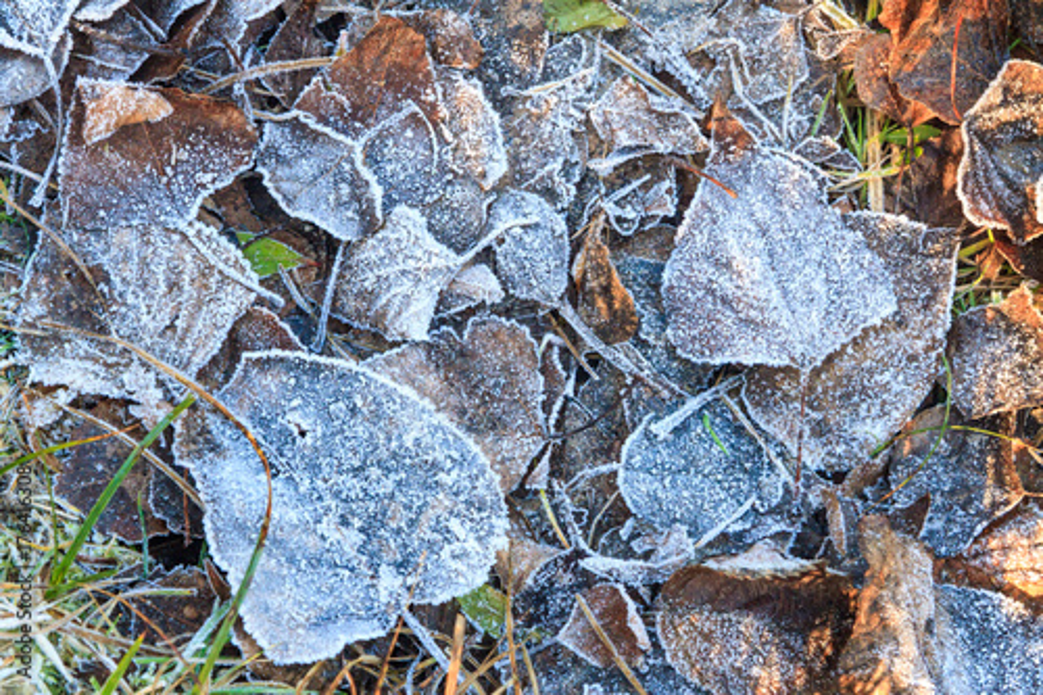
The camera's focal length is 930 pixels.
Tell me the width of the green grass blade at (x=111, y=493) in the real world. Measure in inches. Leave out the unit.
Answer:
0.1
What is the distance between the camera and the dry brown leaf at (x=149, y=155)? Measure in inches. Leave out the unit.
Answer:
8.0
